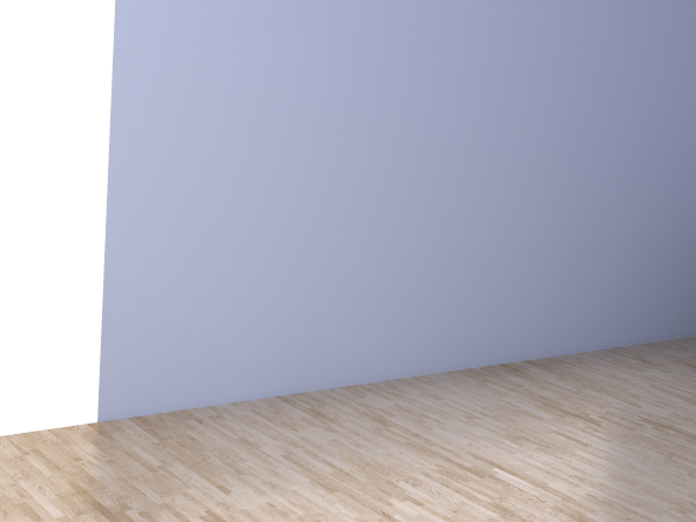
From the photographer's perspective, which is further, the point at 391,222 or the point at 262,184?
the point at 391,222

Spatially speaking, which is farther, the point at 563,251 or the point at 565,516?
the point at 563,251

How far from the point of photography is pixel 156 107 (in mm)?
3864

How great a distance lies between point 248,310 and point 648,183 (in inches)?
102

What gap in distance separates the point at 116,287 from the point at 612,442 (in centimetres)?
204

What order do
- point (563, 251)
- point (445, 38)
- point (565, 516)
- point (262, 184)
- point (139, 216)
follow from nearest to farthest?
1. point (565, 516)
2. point (139, 216)
3. point (262, 184)
4. point (445, 38)
5. point (563, 251)

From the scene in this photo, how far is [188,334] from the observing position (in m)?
4.12

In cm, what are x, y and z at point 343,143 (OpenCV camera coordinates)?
(-2, -49, 439)

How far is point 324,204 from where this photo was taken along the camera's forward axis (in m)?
4.39

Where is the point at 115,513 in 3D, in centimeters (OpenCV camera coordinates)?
(-70, 76, 319)

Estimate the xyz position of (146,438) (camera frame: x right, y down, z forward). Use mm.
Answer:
(-730, 644, 3837)

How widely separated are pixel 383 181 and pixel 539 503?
1662mm

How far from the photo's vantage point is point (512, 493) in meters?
3.56

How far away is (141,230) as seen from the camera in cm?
392

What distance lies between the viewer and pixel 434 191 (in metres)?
4.75

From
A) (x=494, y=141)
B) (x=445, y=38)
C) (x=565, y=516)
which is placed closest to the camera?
(x=565, y=516)

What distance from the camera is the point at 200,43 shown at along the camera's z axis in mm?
3917

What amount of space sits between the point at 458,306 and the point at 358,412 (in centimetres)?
92

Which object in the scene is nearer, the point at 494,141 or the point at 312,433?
the point at 312,433

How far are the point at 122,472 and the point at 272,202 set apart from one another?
4.16 feet

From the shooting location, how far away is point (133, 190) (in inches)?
152

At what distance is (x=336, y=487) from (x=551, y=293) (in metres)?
2.24

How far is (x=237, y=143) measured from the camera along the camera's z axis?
4.09 m
